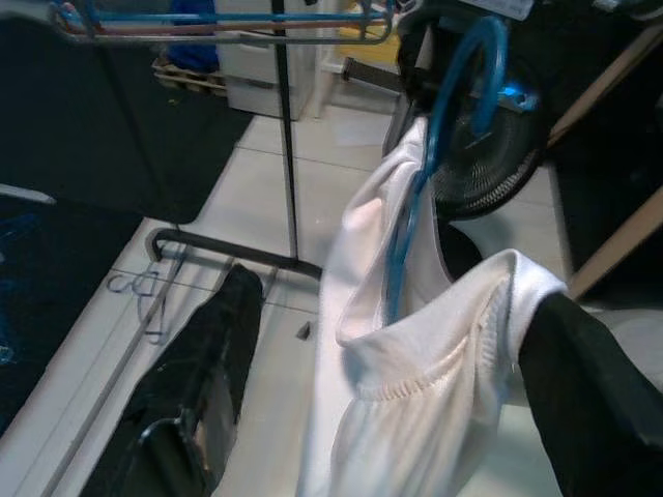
Input: If I'm looking through this camera, how far away is the floor fan at (488, 155)?
Output: 91.4 centimeters.
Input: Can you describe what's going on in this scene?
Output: A white piece of clothing is on a blue hanger, held up close to the camera between two dark gripper fingers. Behind it are a metal clothes rack with more hangers at the top and a dark round fan. The floor is pale tile, with a hanger lying on it to the left.
Input: I'd like to know which is nearer the camera: point (4, 337) or point (496, 371).
Output: Point (496, 371).
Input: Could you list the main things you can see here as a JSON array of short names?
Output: ["white garment", "blue hanger", "black gripper fingers", "metal clothes rack", "fan", "tiled floor", "wire hanger on the floor"]
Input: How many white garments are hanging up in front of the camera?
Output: There is one white garment in front of the camera.
